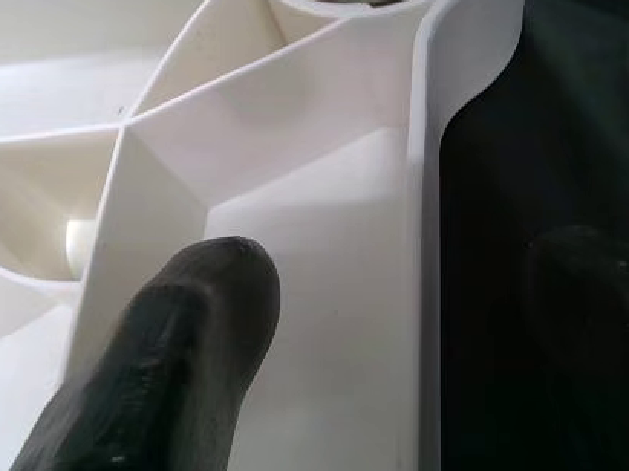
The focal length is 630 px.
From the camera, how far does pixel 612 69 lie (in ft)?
0.422

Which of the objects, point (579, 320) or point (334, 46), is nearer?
point (579, 320)

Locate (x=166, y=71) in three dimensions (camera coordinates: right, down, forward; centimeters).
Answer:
(-3.2, -3.6, 13.5)

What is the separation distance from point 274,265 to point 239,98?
0.034m

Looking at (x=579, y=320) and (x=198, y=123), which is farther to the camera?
(x=198, y=123)

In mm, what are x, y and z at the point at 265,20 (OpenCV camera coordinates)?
(-11, -51, 145)

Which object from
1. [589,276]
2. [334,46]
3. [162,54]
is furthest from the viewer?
[162,54]

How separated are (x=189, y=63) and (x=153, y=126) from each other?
2.2 centimetres

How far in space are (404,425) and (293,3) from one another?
8.4cm

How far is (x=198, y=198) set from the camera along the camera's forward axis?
0.144 metres

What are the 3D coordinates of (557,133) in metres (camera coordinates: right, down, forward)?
(0.051, -0.021, 0.125)

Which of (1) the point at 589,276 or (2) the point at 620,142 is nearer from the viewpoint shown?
(1) the point at 589,276

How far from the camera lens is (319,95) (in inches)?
5.02

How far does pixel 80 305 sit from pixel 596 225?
0.097 metres

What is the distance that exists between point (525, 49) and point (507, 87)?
0.011m

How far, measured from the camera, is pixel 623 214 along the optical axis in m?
0.112

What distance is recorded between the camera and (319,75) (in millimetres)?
124

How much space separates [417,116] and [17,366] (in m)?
0.100

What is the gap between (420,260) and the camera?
87 millimetres

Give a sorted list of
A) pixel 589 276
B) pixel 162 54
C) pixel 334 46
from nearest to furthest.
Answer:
pixel 589 276 → pixel 334 46 → pixel 162 54

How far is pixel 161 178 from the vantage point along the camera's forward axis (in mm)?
132

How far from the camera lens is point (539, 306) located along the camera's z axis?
9.4 centimetres

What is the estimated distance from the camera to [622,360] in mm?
70
